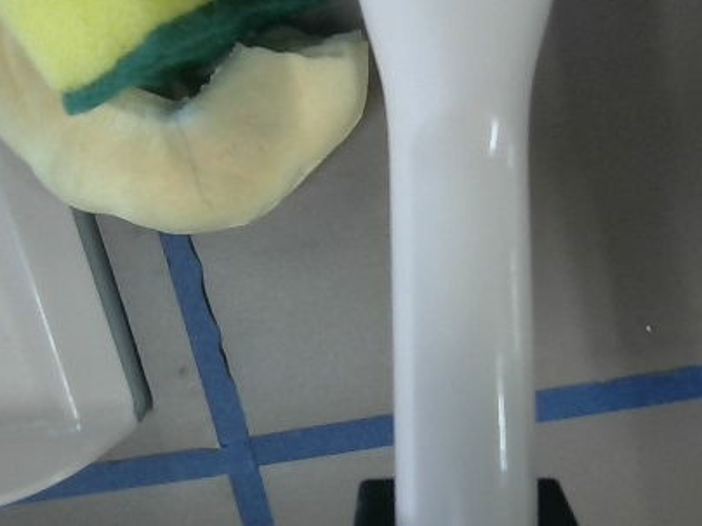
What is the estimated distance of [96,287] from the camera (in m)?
0.239

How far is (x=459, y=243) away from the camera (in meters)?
0.121

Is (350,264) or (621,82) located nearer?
(621,82)

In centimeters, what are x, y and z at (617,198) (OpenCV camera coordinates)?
(7.0, -1.7, 20.6)

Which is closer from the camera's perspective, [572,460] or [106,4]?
[106,4]

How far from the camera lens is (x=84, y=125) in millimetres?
190

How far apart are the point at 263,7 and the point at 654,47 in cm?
9.6

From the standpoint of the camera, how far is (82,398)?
25.0 centimetres

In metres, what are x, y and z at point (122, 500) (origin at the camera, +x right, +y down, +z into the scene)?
(-0.071, 0.074, 0.259)

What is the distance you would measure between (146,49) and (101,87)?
0.045ft

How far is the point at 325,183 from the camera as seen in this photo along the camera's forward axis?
21.9 cm

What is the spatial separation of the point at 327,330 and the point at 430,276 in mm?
111

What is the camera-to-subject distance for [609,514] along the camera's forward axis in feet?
0.759

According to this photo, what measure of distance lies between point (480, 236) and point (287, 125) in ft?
0.248

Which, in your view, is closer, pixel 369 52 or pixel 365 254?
pixel 369 52

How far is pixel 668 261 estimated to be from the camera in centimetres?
20.8

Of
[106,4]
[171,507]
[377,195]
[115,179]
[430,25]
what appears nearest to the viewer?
[430,25]

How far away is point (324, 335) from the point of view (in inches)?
9.11

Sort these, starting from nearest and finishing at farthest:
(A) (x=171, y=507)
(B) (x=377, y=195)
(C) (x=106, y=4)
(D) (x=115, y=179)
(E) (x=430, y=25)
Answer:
(E) (x=430, y=25), (C) (x=106, y=4), (D) (x=115, y=179), (B) (x=377, y=195), (A) (x=171, y=507)

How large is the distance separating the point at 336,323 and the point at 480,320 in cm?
11.1

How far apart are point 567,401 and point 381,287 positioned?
2.42 inches

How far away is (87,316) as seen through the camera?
242 mm

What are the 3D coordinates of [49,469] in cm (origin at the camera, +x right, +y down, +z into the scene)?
(-9.1, 6.2, 25.2)
